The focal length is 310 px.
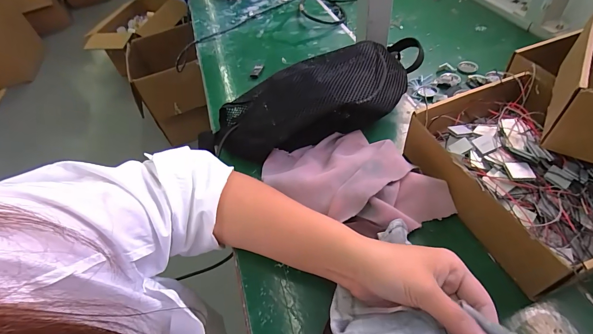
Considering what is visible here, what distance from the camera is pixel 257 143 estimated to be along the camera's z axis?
0.399 metres

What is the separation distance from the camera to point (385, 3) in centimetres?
45.0

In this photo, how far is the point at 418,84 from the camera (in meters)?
0.512

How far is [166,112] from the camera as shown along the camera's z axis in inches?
57.45

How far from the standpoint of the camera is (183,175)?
299 mm

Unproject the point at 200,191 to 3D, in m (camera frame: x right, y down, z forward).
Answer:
(-0.093, 0.023, 0.297)

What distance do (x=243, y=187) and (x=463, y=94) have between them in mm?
277

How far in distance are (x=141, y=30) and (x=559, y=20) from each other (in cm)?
236.5

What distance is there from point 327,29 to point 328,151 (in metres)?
0.354

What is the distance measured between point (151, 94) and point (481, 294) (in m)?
1.476

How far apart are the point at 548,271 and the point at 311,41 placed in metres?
0.534

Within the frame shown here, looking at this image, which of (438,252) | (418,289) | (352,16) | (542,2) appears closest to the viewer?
(418,289)

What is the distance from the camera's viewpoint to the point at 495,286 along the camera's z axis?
0.991 ft

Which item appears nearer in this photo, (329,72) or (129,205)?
(129,205)

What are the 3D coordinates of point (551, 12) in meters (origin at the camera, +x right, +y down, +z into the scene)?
(0.456, -0.277, 0.550)

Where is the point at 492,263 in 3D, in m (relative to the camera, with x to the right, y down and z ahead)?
(0.194, 0.096, 0.305)

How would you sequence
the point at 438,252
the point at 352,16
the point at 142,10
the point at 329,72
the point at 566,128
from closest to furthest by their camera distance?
the point at 438,252
the point at 566,128
the point at 329,72
the point at 352,16
the point at 142,10

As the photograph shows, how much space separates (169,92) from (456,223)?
1.357m

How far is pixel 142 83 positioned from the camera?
135.9cm

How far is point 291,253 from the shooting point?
0.946 ft

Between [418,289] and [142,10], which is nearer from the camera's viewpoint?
[418,289]

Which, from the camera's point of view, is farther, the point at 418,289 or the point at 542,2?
the point at 542,2

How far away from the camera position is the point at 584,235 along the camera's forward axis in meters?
0.277
